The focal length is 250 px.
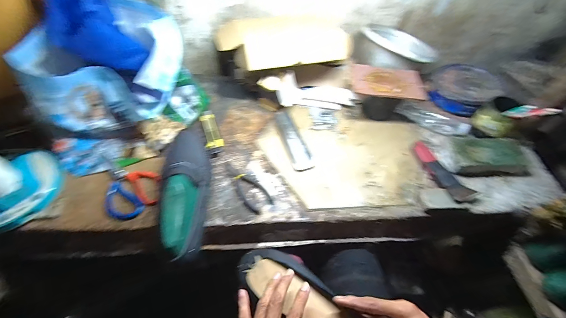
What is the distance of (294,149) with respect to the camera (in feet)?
2.06

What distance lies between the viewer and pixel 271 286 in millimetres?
390

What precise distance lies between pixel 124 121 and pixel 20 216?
25.4 cm

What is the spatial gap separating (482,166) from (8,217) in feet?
3.22

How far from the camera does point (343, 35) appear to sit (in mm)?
659

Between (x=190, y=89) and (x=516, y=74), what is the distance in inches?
40.39

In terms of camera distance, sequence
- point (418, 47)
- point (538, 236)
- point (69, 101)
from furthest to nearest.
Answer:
point (418, 47), point (538, 236), point (69, 101)

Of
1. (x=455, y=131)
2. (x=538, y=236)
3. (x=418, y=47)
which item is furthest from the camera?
(x=418, y=47)

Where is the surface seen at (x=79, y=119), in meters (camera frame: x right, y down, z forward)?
(-0.426, -0.084, 0.519)

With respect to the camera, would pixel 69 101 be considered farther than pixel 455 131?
No

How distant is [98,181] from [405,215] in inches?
26.86

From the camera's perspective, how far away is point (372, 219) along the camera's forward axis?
1.755 feet

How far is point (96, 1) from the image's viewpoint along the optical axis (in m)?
0.51

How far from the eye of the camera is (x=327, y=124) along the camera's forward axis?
69.7cm

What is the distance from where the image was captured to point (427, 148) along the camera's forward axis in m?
0.67

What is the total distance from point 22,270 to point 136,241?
23.5cm

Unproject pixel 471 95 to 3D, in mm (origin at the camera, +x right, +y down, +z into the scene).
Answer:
(515, -173, 680)

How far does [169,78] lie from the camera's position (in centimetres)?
55.8

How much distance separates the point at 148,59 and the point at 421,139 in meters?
0.70

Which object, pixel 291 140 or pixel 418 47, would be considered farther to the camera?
pixel 418 47

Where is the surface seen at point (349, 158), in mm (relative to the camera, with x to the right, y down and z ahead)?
(169, 0, 632)

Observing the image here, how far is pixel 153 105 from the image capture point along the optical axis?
558 millimetres

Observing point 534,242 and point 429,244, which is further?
point 429,244
